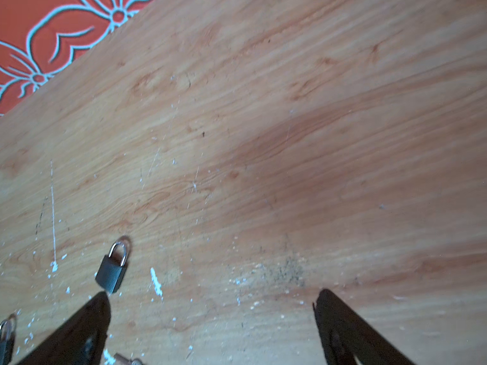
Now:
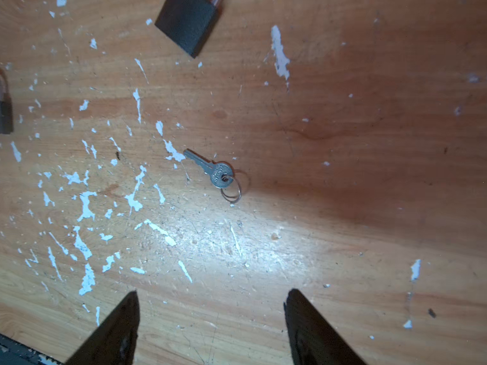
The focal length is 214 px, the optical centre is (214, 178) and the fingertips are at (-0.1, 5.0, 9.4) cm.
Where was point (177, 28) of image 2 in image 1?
[105, 279]
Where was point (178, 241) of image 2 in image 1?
out of view
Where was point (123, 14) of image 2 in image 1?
[83, 271]
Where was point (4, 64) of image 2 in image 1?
[17, 311]
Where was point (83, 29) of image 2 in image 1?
[64, 282]
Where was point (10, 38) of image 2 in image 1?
[24, 293]
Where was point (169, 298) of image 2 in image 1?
out of view
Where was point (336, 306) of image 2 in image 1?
out of view
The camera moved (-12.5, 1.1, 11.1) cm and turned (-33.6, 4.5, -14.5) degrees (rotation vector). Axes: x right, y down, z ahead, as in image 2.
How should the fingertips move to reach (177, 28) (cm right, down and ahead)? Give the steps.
In image 1: (105, 279)
Lens distortion: small
Without the rotation = (105, 279) rotated by (33.6, -4.5, 14.5) degrees = (84, 117)
Disparity in x = 84 - 177 = -93 px
Pixels from centre = 84 - 214 = -130 px
Depth = (focal length * move right - pixels from centre * move ahead) / disparity = (214 * (-12.5) - (-130) * 11.1) / (-93) = (-2675 - (-1443)) / (-93) = -1232 / (-93) = 13.2 cm
Right of the camera ≈ -2.3 cm
Down from the camera ≈ -8.6 cm
Offset = (right, down, depth) - fingertips = (-2.3, -8.6, 13.2) - (-0.1, 5.0, 9.4) = (-2.2, -13.6, 3.8) cm
If I closed now, would that point be between the fingertips? no
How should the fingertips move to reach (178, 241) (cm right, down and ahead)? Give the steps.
In image 1: out of view, so can't triangulate
Depth ≈ 17.0 cm
Right of the camera ≈ -2.8 cm
Down from the camera ≈ 4.7 cm
Offset = (right, down, depth) - fingertips = (-2.8, 4.7, 17.0) - (-0.1, 5.0, 9.4) = (-2.7, -0.3, 7.6) cm
If I closed now, would that point be between the fingertips? no
